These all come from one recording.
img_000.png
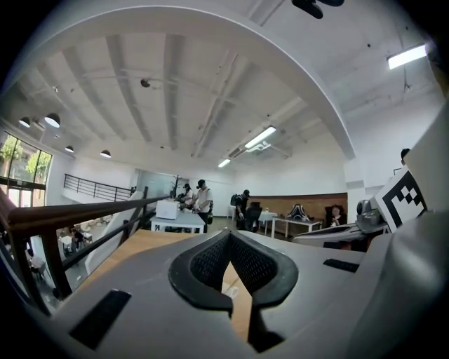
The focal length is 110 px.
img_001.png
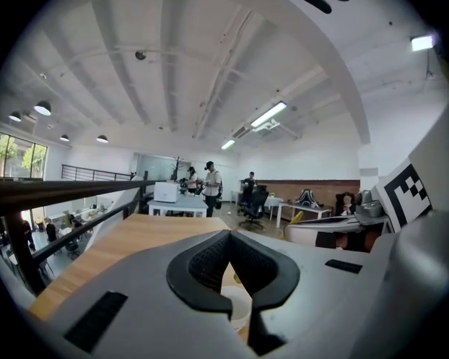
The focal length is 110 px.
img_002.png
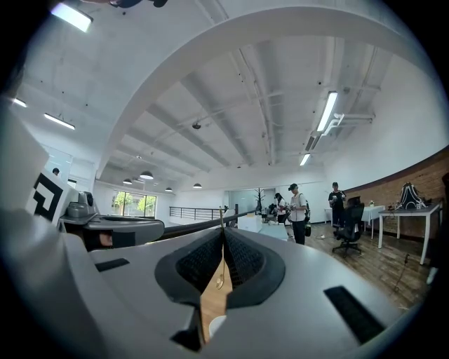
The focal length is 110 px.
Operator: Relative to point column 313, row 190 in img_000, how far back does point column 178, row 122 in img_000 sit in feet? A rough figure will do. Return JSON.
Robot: {"value_ft": 3}
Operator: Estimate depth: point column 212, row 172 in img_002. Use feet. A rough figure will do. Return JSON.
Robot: {"value_ft": 22}
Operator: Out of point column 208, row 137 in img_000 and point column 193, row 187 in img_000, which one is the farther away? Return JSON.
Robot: {"value": "point column 193, row 187 in img_000"}
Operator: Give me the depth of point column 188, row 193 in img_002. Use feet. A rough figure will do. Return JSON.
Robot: {"value_ft": 24}
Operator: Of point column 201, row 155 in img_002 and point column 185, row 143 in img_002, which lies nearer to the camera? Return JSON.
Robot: {"value": "point column 185, row 143 in img_002"}
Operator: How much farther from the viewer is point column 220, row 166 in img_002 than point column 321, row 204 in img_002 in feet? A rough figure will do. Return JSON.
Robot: {"value_ft": 9}
